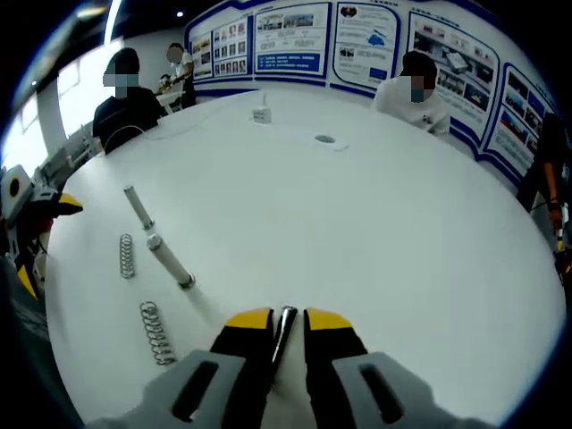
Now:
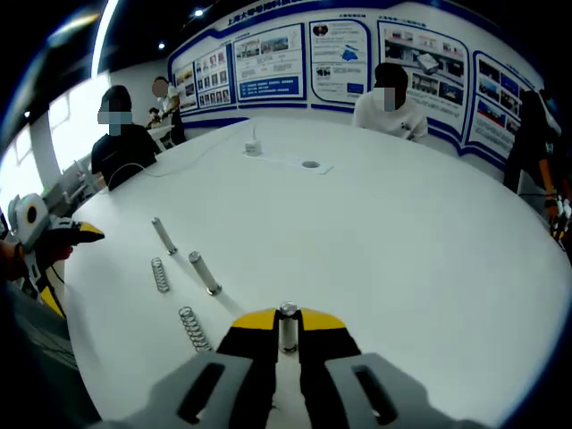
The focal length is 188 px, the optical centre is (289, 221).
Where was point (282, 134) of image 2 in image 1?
[297, 106]
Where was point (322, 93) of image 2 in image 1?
[343, 73]
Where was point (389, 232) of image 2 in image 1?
[411, 233]
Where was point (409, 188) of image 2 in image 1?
[433, 183]
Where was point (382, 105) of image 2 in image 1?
[407, 93]
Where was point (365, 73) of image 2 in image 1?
[391, 61]
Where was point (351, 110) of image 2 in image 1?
[372, 95]
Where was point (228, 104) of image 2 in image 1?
[244, 74]
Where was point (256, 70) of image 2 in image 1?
[276, 43]
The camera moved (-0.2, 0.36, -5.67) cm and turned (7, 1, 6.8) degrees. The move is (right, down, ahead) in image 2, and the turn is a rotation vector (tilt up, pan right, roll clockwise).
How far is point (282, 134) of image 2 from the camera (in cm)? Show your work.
Match in image 1: (297, 106)
Lens distortion: too large to triangulate
Depth by eye: about 66.7 cm
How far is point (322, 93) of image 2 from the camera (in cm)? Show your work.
Match in image 1: (343, 73)
Lens distortion: too large to triangulate
Depth by eye: about 178.0 cm
